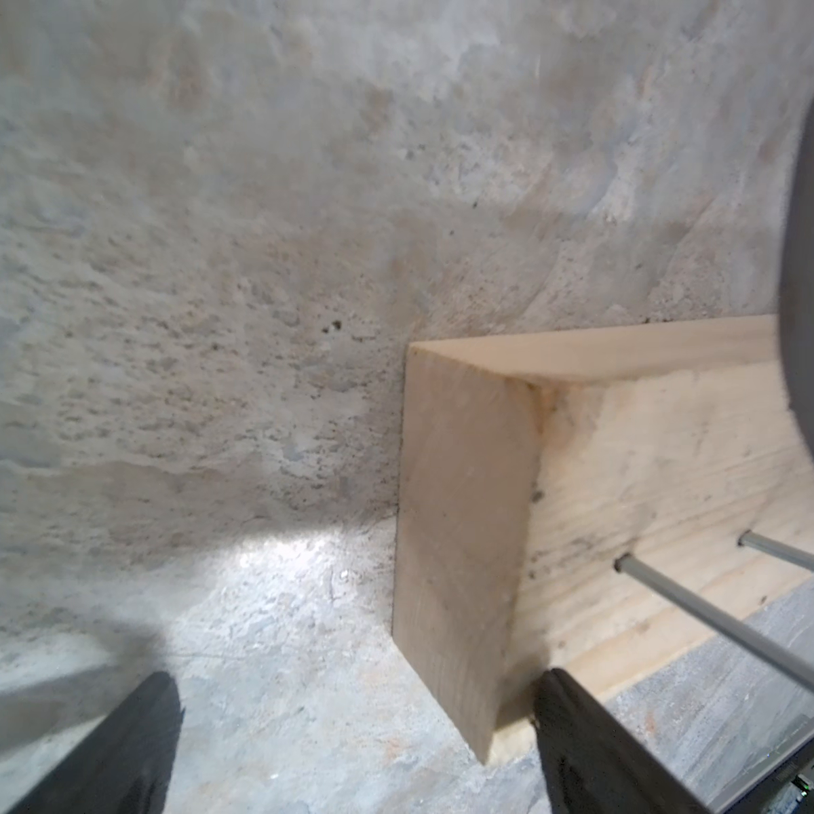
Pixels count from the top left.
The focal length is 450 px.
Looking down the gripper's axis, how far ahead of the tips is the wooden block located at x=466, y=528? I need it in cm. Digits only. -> 1.0
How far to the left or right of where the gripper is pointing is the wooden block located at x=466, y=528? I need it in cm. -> right: 2.1
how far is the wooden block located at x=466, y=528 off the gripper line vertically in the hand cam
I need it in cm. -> up: 3.0
